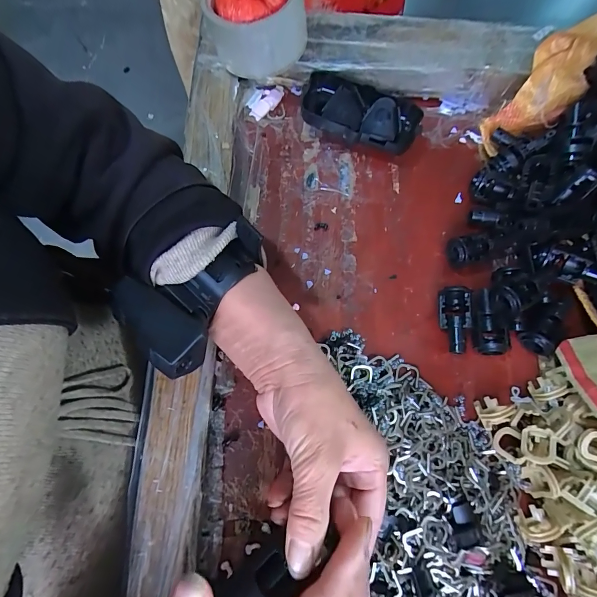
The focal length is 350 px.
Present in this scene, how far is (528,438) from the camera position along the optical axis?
259mm

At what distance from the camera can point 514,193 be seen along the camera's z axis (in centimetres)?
31.6

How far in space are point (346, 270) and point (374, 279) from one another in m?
0.025

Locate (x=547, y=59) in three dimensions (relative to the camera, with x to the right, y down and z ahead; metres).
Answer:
(0.212, -0.203, 0.302)

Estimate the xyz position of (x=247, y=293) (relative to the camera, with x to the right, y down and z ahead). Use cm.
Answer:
(-3.0, -0.3, 21.2)

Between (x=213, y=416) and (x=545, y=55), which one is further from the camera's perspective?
(x=545, y=55)

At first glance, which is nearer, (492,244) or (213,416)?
(213,416)

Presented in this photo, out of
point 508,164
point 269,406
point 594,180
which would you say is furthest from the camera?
point 508,164

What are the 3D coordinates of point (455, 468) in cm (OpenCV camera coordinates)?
(11.4, 12.4, 25.9)

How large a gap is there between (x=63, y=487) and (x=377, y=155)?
0.355 m

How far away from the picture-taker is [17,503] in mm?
154

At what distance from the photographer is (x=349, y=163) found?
33.9cm

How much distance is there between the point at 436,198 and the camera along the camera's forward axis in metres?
0.336

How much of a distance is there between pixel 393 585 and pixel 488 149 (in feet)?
1.240

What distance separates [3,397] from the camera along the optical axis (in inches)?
5.73

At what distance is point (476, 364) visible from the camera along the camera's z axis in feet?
0.956

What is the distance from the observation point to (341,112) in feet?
1.110

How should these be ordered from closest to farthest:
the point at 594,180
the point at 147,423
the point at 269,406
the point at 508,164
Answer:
the point at 269,406 < the point at 147,423 < the point at 594,180 < the point at 508,164

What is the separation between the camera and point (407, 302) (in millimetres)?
306

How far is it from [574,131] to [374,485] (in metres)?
0.329

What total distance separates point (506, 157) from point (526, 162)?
0.017 metres

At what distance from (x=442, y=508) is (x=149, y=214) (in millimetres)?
277
